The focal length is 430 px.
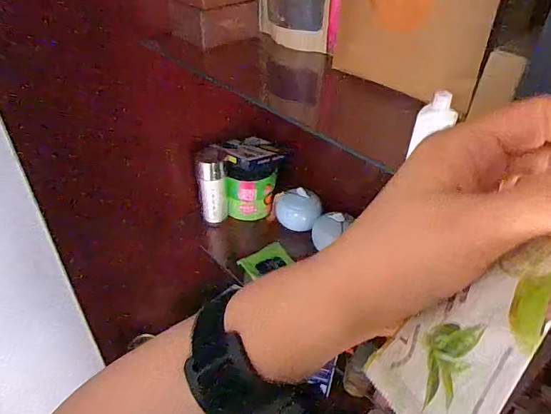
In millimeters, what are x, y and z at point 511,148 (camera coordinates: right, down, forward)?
(96, -24, 174)

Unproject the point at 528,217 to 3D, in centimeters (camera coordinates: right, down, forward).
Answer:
(8.9, 0.4, 14.9)

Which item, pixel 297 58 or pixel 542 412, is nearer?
pixel 542 412

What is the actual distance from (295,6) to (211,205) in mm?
465

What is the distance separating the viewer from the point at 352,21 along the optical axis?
0.590 metres

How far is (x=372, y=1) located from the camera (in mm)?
564

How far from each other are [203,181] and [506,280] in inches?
32.34

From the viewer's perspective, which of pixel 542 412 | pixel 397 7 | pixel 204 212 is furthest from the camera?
pixel 204 212

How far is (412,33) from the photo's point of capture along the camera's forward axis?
22.58 inches

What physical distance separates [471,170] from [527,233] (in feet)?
0.109

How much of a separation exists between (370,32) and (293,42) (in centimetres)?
21.8

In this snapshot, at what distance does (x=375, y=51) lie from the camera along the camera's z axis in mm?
601

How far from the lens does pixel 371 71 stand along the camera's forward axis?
61.9 centimetres

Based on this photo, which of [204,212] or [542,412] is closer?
[542,412]

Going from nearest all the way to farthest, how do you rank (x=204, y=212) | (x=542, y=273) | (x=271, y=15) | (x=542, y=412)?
(x=542, y=273) < (x=542, y=412) < (x=271, y=15) < (x=204, y=212)

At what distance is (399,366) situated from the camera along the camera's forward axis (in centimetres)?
17.1

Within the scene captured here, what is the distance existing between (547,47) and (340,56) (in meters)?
0.323

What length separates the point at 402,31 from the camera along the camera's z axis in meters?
0.576

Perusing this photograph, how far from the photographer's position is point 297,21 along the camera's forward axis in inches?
29.29

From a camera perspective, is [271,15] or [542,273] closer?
[542,273]

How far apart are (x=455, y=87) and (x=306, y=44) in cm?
29.0

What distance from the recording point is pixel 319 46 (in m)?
0.748

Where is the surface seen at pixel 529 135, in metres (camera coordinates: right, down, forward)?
(0.103, -0.029, 0.172)
